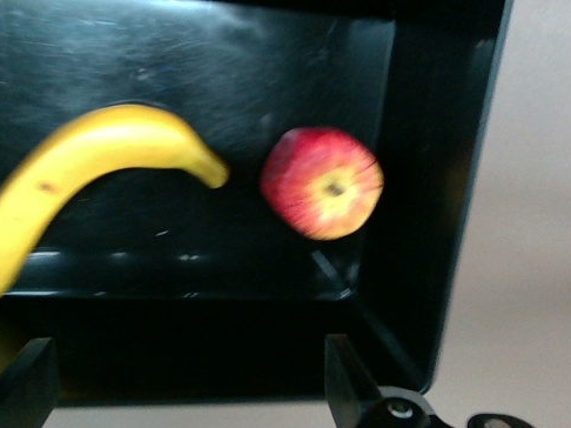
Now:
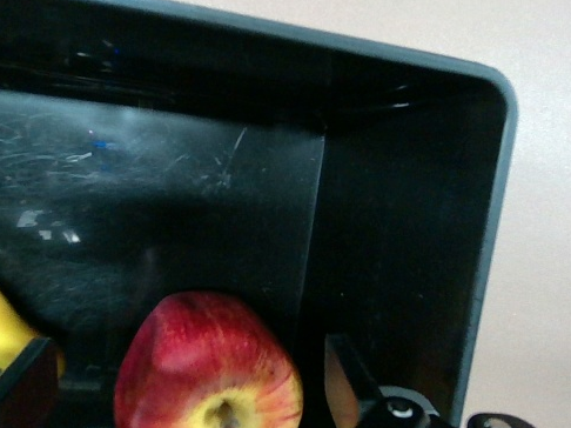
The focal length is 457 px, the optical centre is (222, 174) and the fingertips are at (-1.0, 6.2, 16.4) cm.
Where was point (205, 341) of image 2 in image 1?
[323, 141]
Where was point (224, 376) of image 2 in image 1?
[335, 161]
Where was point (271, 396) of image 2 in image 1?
[363, 173]
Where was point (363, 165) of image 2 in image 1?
[421, 35]
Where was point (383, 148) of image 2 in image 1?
[435, 20]
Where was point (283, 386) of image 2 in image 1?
[370, 168]
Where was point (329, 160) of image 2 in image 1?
[397, 37]
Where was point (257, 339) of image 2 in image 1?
[353, 142]
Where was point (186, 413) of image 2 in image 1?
[313, 181]
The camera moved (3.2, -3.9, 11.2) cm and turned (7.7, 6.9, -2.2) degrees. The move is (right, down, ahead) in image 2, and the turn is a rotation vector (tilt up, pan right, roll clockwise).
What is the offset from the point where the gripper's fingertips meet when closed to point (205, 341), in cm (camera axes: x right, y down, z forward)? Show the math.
Match in image 1: (323, 141)
Lens distortion: small
Without the rotation = (323, 141) rotated by (-7.7, -6.9, 2.2) degrees = (266, 205)
Parallax in y = 205 - 341 = -136 px
Pixels from centre = 205 - 174 = 31 px
Depth = (focal length × move down - pixels from centre × move ahead) / parallax = (457 × (-3.9) - 31 × 11.2) / (-136) = (-1782.3 - 347.2) / (-136) = -2129.5 / (-136) = 15.7 cm
Right of the camera = (x - centre x) × depth / focal length = (205 - 222) × 15.7 / 457 = -0.6 cm
Down from the camera = (y - centre y) × depth / focal length = (341 - 174) × 15.7 / 457 = 5.7 cm
From the fingertips = (right, down, depth) - fingertips = (-0.6, 5.7, 15.7) - (-1.0, 6.2, 16.4) = (0.4, -0.5, -0.7) cm
Is that point where the fingertips would close? yes
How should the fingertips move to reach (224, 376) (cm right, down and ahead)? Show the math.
Match in image 1: (335, 161)
Lens distortion: small
Without the rotation = (335, 161) rotated by (-7.7, -6.9, 2.2) degrees = (278, 226)
Parallax in y = 226 - 376 = -150 px
Pixels from centre = 226 - 174 = 52 px
Depth = (focal length × move down - pixels from centre × move ahead) / parallax = (457 × (-3.9) - 52 × 11.2) / (-150) = (-1782.3 - 582.4) / (-150) = -2364.7 / (-150) = 15.8 cm
Right of the camera = (x - centre x) × depth / focal length = (224 - 222) × 15.8 / 457 = 0.1 cm
Down from the camera = (y - centre y) × depth / focal length = (376 - 174) × 15.8 / 457 = 7.0 cm
From the fingertips = (right, down, depth) - fingertips = (0.1, 7.0, 15.8) - (-1.0, 6.2, 16.4) = (1.1, 0.8, -0.6) cm
Is that point where the fingertips would close? yes
